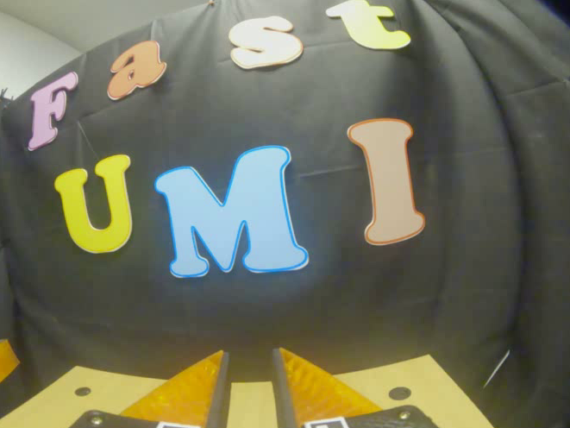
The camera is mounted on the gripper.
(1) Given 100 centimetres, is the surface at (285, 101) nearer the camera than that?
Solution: yes
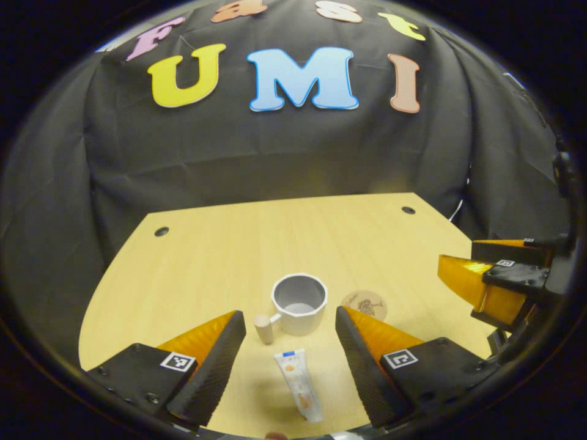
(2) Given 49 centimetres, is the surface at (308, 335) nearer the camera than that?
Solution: yes
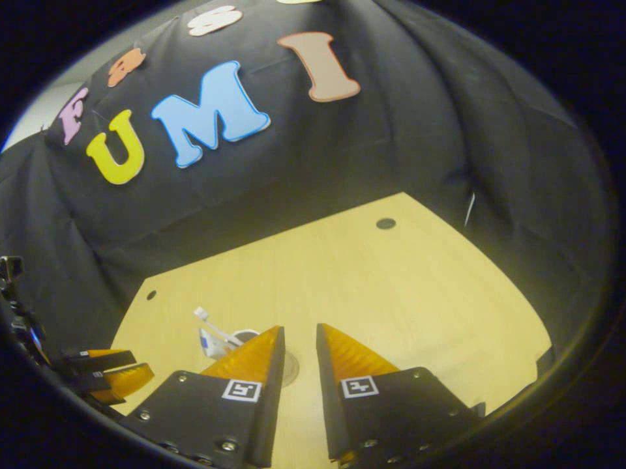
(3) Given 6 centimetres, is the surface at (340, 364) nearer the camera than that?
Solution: no
